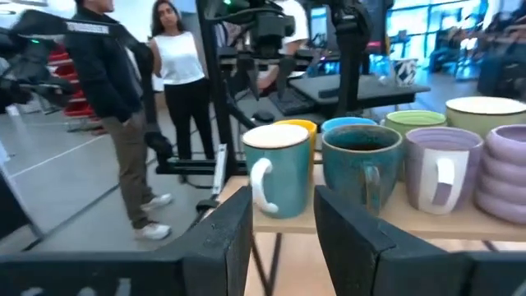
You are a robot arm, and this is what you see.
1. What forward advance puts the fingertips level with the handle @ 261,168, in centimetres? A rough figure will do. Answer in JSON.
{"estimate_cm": 21}
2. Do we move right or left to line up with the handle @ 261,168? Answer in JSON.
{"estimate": "left"}
